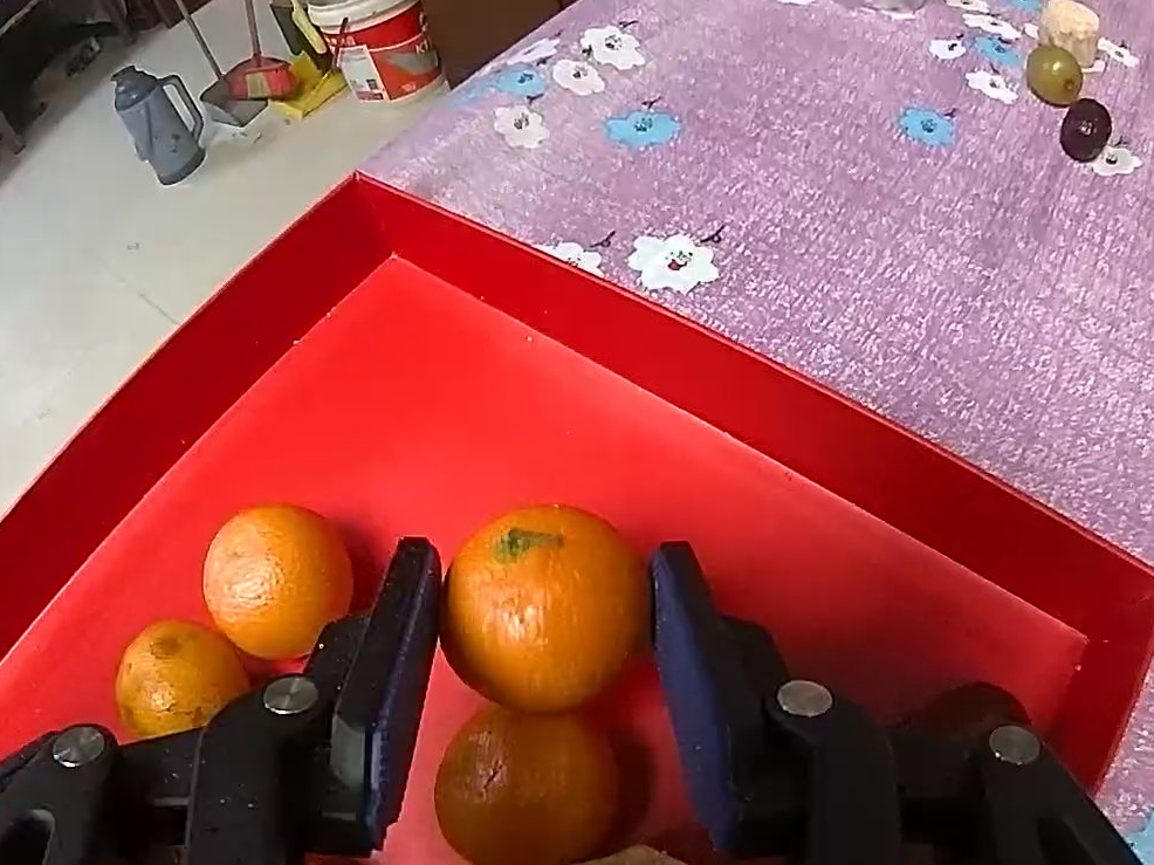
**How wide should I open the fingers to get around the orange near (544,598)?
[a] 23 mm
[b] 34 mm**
[b] 34 mm

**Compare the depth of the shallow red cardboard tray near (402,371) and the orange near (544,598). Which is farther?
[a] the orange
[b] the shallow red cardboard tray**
[b] the shallow red cardboard tray

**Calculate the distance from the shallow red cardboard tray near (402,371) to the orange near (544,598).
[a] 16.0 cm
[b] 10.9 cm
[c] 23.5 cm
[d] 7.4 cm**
[b] 10.9 cm

